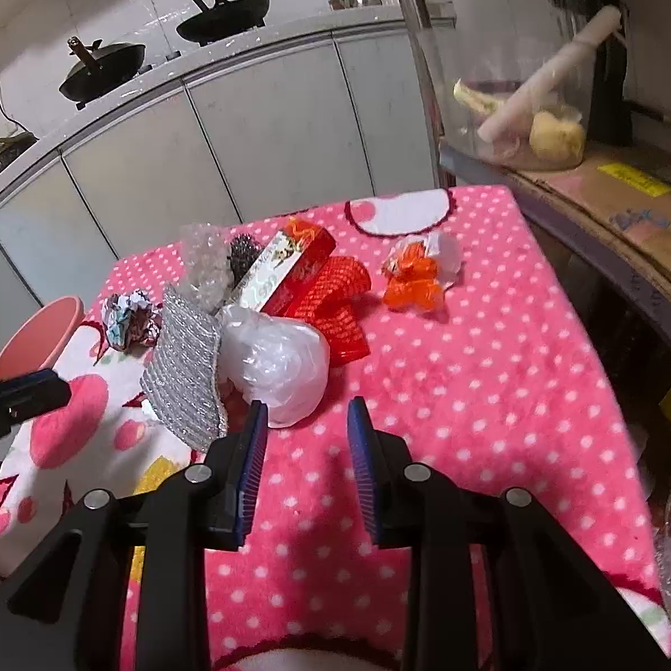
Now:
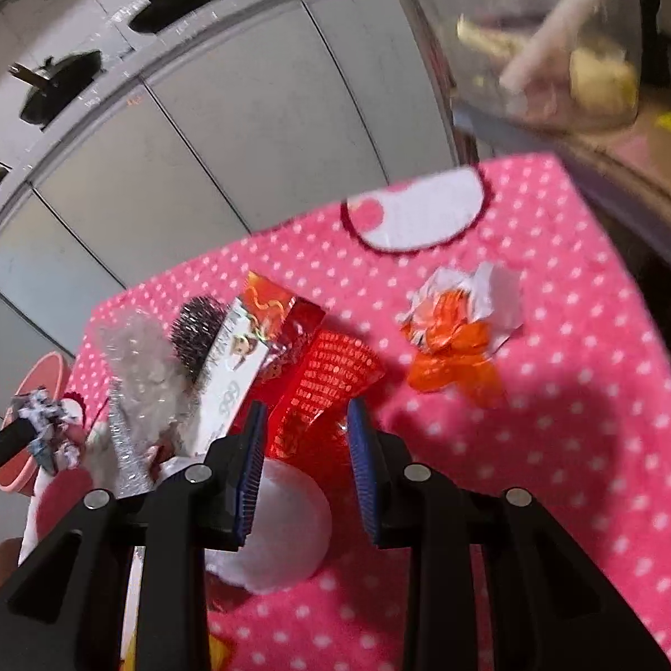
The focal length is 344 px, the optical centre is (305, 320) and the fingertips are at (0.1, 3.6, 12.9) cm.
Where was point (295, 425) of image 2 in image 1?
[312, 303]
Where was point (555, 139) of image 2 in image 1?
[508, 173]
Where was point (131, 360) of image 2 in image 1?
[204, 250]
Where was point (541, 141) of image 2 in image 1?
[499, 176]
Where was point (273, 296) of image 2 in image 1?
[307, 227]
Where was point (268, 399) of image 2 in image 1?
[292, 292]
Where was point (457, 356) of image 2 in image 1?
[416, 279]
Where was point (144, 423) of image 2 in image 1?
[199, 302]
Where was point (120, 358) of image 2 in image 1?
[198, 246]
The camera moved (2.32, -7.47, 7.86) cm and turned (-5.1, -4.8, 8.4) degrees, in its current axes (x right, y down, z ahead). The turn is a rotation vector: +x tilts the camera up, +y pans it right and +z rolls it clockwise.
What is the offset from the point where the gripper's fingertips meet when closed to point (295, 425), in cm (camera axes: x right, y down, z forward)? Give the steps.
In image 1: (312, 303)
Lens distortion: small
Without the rotation = (312, 303) rotated by (5.1, 4.8, -8.4) degrees = (336, 269)
Parallax in y = 269 - 425 = -156 px
Pixels from centre = 269 - 320 = -51 px
Depth = (focal length × move down - pixels from centre × move ahead) / parallax = (344 × (-7.47) - (-51) × 7.86) / (-156) = (-2569.68 - (-400.86)) / (-156) = -2168.82 / (-156) = 13.9 cm
Right of the camera ≈ -0.4 cm
Down from the camera ≈ 4.4 cm
From the fingertips = (right, down, depth) - fingertips = (-0.4, 4.4, 13.9) - (0.1, 3.6, 12.9) = (-0.5, 0.8, 1.0) cm
Between the fingers? maybe
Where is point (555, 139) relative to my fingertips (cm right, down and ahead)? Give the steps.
In image 1: (508, 173)
Lens distortion: too large to triangulate
Estimated depth ≈ 18.4 cm
Right of the camera ≈ 19.1 cm
Down from the camera ≈ -13.9 cm
From the fingertips = (right, down, depth) - fingertips = (19.1, -13.9, 18.4) - (0.1, 3.6, 12.9) = (19.0, -17.5, 5.5) cm
Between the fingers? no
